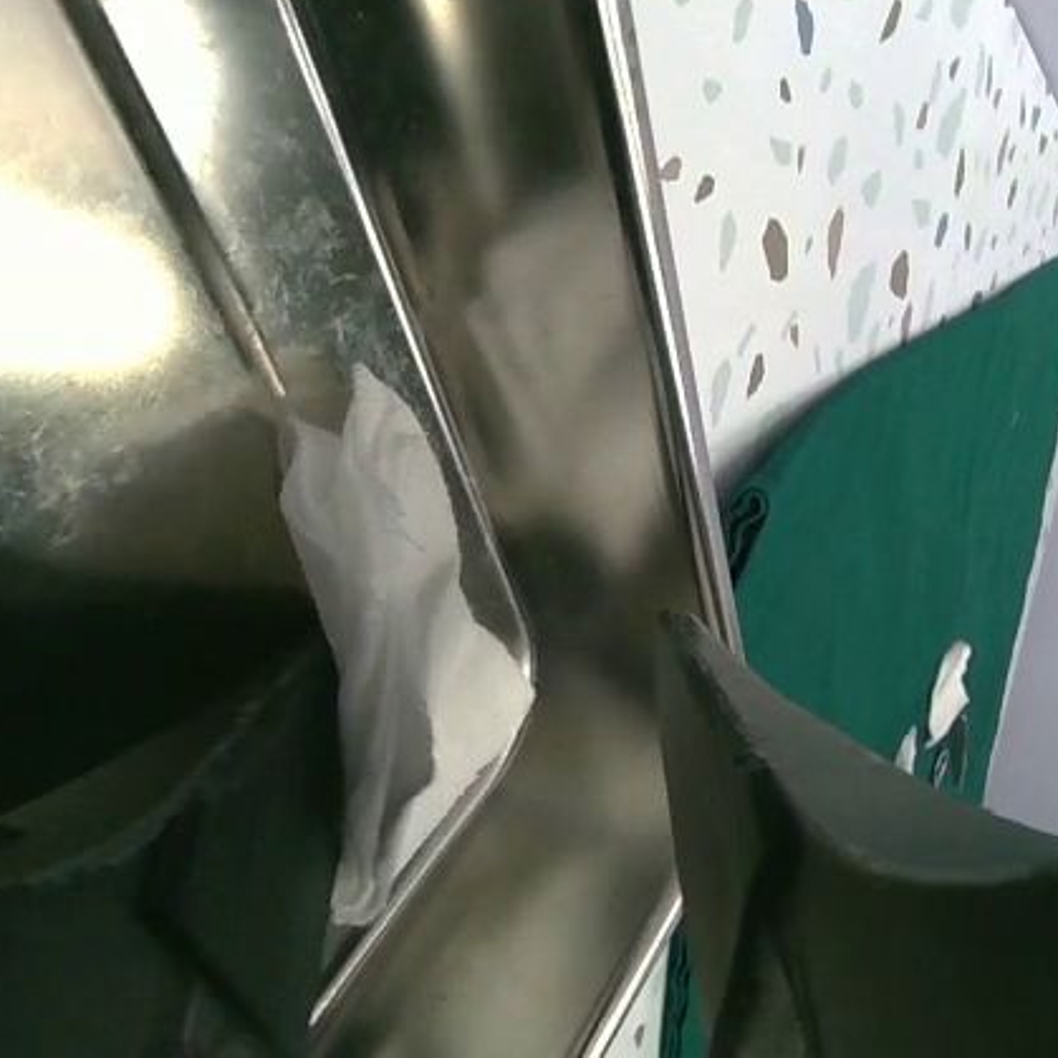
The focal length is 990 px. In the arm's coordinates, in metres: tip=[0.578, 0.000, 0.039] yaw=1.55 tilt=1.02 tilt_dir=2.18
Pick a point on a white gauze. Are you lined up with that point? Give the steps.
White gauze: pixel (385, 630)
Spot straight below the gripper: (474, 609)
Error right in the image ≈ -0.023 m
Error up in the image ≈ 0.008 m (measured parallel to the ground, though from here the point appears below the landing spot)
Image right, in the arm's axes = (cos(yaw), sin(yaw)) = (cos(1.55), sin(1.55)) = (0.021, 1.000)
Image up, in the arm's axes = (-sin(yaw), cos(yaw)) = (-1.000, 0.021)
Move = error right × image right + error up × image up = -0.023 × (0.021, 1.000) + 0.008 × (-1.000, 0.021) = (-0.008, -0.023) m
Goal = tip + move = (0.578, 0.000) + (-0.008, -0.023) = (0.570, -0.023) m
Distance to move = √((-0.008)² + (-0.023)²) = 0.024 m
Lined up (within 0.02 m)? 0.024 ≥ 0.02, so no
